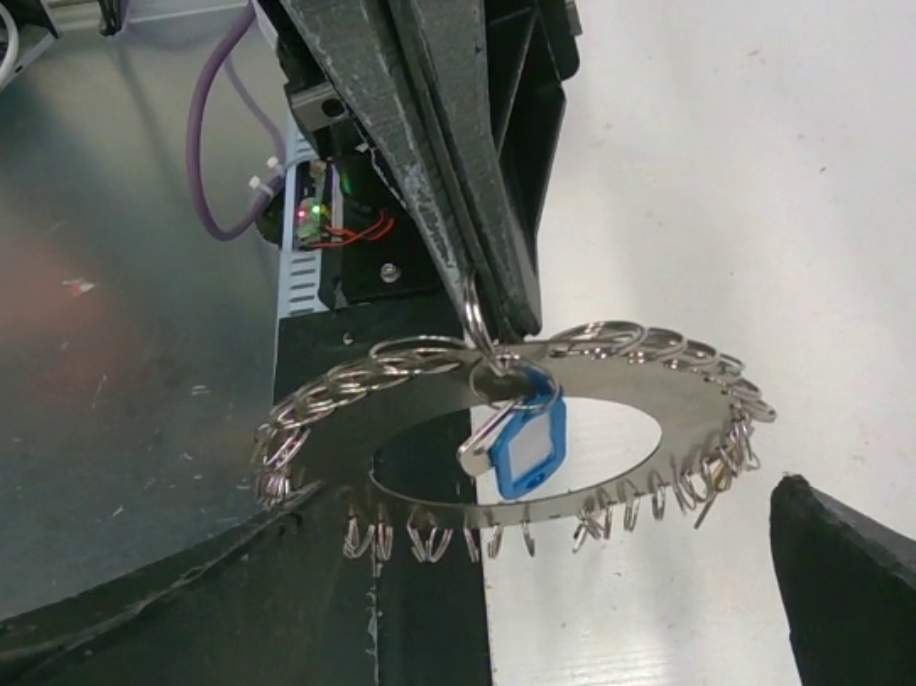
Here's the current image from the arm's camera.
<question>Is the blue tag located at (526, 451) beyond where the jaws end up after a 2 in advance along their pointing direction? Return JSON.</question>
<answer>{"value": false}</answer>
